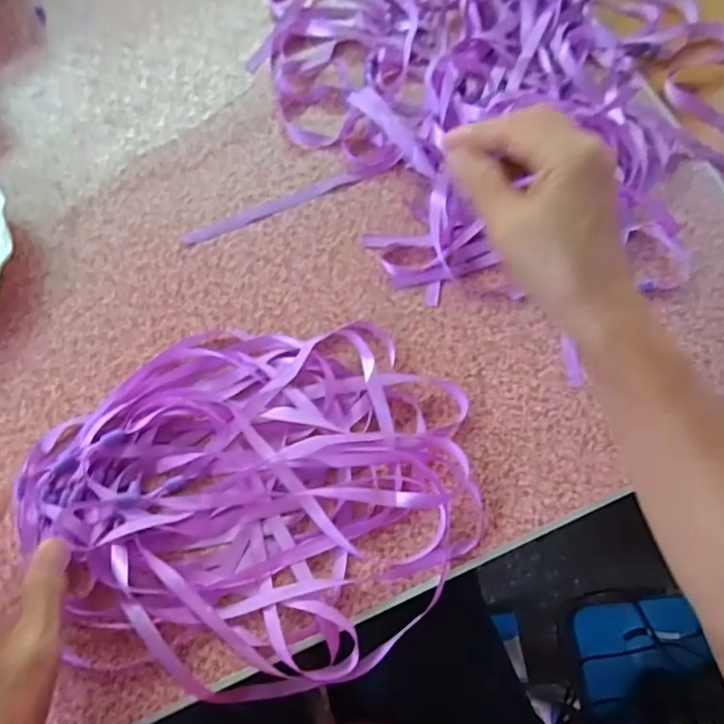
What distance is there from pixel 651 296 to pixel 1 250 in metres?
0.501

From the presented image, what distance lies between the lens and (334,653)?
0.326 metres

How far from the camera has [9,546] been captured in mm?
341

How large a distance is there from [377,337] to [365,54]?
0.904ft

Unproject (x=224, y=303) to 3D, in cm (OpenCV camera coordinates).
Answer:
(-10.9, -4.2, 43.1)

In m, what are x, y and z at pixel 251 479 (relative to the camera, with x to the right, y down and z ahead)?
(-0.078, 0.084, 0.366)

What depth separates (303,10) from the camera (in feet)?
1.784

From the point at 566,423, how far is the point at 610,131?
0.816 ft

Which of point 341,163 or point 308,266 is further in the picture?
point 341,163

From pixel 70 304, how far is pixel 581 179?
14.20 inches

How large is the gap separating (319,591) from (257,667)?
0.202 feet

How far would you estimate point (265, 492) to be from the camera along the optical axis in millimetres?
366

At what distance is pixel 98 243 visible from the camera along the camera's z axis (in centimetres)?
44.6

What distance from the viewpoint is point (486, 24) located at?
0.556 m

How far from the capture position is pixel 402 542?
36.1cm

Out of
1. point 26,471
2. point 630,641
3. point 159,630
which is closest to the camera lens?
point 159,630

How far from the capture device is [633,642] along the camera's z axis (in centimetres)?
64.6

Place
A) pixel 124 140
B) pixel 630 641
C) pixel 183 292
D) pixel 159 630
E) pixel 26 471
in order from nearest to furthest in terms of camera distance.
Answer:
pixel 159 630 → pixel 26 471 → pixel 183 292 → pixel 124 140 → pixel 630 641

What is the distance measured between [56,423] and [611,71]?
55.4cm

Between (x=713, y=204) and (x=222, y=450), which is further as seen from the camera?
(x=713, y=204)

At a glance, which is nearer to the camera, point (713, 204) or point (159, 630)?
point (159, 630)

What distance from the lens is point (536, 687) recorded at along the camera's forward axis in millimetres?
958

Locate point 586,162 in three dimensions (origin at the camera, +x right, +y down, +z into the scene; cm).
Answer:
(11.2, -9.6, 30.5)
